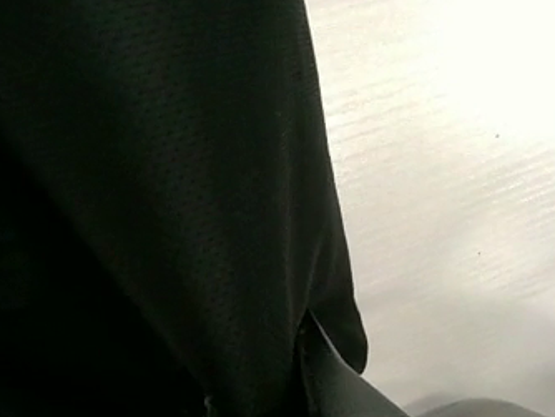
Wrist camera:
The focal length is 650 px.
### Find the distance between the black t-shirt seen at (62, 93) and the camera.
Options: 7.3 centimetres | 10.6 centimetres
10.6 centimetres

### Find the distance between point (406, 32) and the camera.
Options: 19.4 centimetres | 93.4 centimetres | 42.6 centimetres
19.4 centimetres

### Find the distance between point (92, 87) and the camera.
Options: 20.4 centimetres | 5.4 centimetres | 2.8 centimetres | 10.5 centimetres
10.5 centimetres

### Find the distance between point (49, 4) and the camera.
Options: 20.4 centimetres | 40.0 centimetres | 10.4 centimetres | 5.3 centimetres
10.4 centimetres

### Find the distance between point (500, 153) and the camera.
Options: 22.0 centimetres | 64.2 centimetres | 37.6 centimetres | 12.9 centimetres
22.0 centimetres

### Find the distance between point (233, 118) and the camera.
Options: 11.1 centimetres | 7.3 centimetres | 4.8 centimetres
11.1 centimetres

